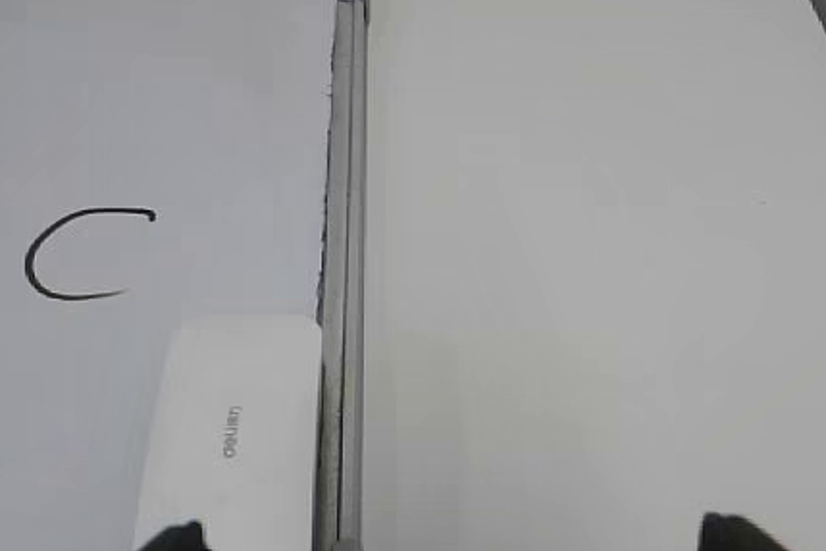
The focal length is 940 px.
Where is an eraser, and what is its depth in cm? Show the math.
Position in the image: (232, 461)
Endpoints: (146, 464), (315, 472)
Apparent span = sqrt((315 - 146)**2 + (472 - 464)**2) = 169 px
Actual span ~ 6.3 cm
Distance = focal length * actual span / apparent span = 940 * 6.3 / 169 = 35.0 cm
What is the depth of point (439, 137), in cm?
51.6
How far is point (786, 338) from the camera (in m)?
0.44
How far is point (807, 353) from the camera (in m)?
0.44
